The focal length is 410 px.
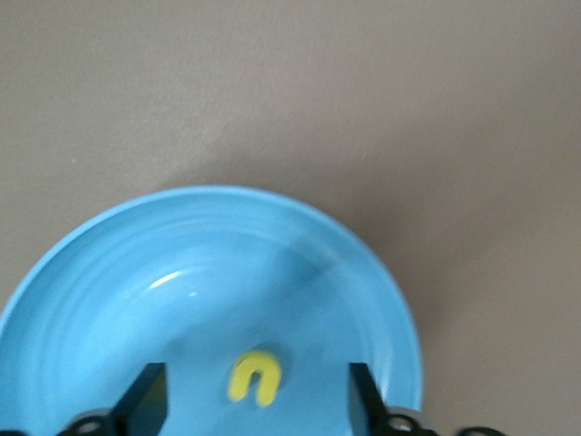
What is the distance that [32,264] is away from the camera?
189 millimetres

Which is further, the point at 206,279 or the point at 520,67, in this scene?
the point at 520,67

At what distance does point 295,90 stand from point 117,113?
0.085 metres

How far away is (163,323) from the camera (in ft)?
0.644

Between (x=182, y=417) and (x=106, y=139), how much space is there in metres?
0.141

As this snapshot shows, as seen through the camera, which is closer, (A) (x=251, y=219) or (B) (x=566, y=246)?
(A) (x=251, y=219)

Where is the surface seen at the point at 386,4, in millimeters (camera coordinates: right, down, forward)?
(48, -106, 205)

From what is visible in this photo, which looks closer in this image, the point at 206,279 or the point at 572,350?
the point at 206,279

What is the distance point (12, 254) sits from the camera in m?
0.188

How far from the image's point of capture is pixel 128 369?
7.69 inches

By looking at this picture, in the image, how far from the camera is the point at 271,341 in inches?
8.06

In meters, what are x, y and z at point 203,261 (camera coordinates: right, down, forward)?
(-0.042, 0.021, 0.196)

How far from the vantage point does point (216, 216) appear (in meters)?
0.190

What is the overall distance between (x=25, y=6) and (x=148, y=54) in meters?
0.056

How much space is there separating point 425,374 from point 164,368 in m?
0.146

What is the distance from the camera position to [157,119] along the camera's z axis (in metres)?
0.192

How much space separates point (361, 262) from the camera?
19.2 cm

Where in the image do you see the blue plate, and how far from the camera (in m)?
(80, 283), 0.184 m
